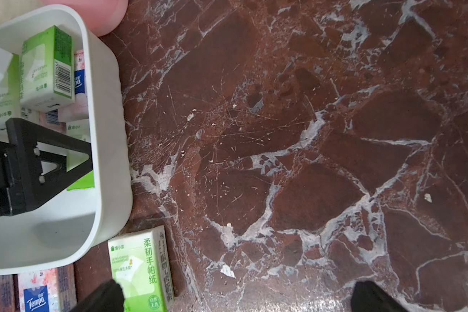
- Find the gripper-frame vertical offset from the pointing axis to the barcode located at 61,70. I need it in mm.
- up 45 millimetres
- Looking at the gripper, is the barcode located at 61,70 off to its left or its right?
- left
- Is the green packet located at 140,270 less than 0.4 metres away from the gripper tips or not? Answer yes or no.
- yes
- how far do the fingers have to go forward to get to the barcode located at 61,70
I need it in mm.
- 201 millimetres
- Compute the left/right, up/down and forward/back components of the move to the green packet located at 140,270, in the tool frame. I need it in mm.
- left 96 millimetres, down 116 millimetres and forward 101 millimetres
